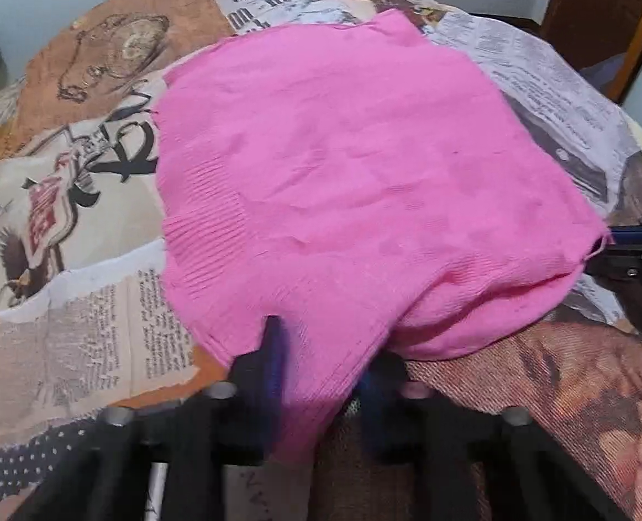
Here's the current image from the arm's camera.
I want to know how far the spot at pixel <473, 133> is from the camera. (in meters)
It's 0.206 meters away.
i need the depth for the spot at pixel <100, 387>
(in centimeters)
About 13.3 centimeters.
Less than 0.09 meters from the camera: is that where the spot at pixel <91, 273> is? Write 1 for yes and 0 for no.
0
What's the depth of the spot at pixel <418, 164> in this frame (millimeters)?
Looks like 193 millimeters.
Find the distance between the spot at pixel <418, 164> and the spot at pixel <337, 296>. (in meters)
I get 0.110 meters.
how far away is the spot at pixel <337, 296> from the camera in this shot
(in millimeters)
About 127 millimeters.
